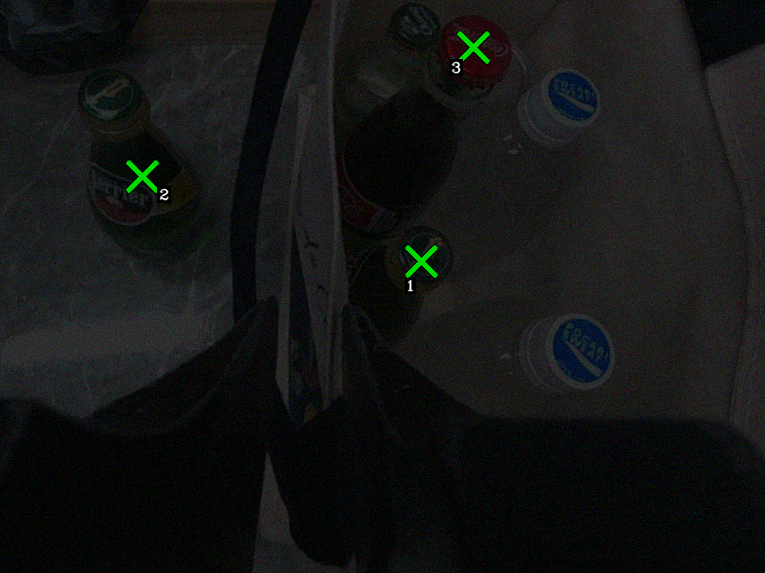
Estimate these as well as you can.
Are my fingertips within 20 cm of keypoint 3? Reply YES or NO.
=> YES
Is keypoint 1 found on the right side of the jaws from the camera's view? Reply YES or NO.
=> YES
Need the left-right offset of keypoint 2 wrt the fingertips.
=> Left: 9.0 cm
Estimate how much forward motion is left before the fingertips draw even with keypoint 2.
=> About 11.5 cm
